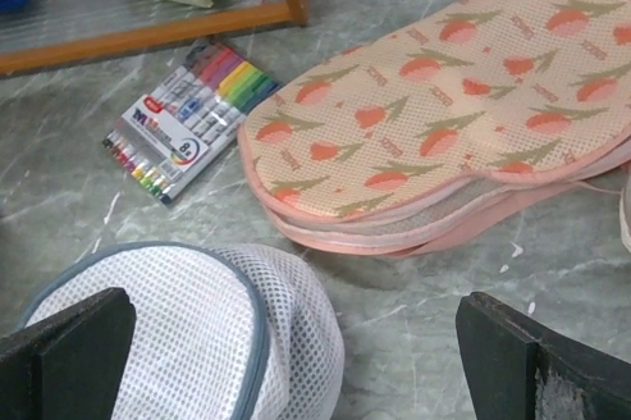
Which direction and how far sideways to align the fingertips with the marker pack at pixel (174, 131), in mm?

left 114 millimeters

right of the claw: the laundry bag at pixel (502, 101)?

yep

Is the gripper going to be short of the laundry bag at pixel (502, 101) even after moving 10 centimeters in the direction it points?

yep

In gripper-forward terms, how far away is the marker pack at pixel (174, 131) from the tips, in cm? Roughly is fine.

29 centimeters

